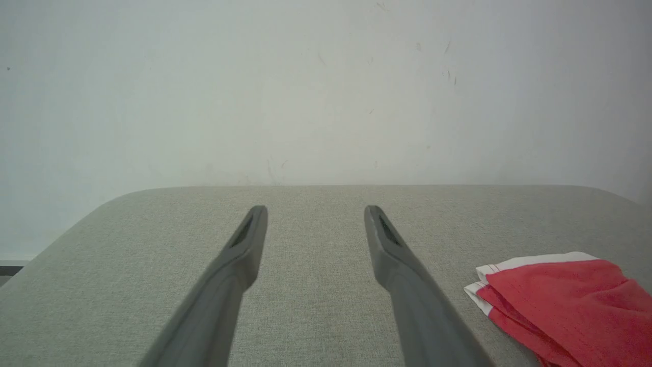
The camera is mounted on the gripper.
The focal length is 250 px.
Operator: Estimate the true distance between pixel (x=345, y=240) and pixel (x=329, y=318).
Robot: about 4.2 in
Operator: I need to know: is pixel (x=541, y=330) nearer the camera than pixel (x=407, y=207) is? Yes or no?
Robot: yes
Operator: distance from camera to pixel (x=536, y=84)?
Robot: about 21.6 in
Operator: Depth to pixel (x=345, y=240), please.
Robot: about 12.4 in
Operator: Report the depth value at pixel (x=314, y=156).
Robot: about 23.8 in
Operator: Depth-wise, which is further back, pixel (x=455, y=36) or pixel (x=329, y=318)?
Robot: pixel (x=455, y=36)
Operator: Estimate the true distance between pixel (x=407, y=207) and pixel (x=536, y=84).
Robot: about 18.5 in
